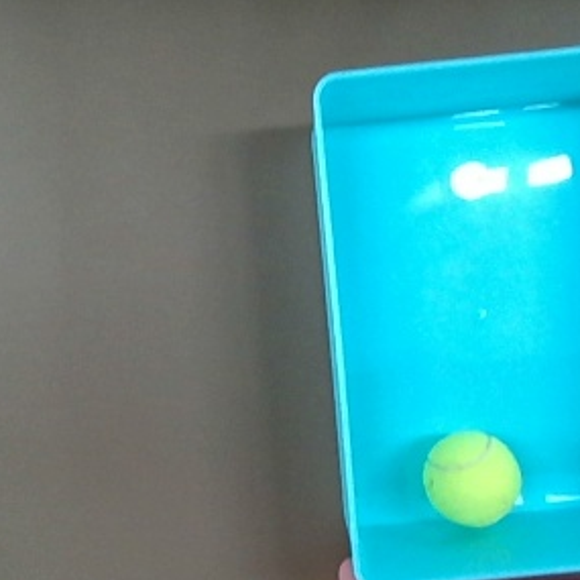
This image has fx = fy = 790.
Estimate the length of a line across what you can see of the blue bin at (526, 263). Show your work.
Actual size: about 32.1 cm
Opposite edges: (511, 56), (555, 573)
Apparent size = sqrt((555 - 511)^2 + (573 - 56)^2) = 519 px
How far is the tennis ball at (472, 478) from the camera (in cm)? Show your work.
Actual size: about 6.7 cm
Opposite edges: (428, 456), (515, 500)
Apparent size = sqrt((515 - 428)^2 + (500 - 456)^2) = 97 px
Distance = focal length * actual size / apparent size = 790 * 6.7 / 97 = 54.6 cm
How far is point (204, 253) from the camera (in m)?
0.58
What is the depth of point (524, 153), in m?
0.57
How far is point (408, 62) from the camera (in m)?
0.57
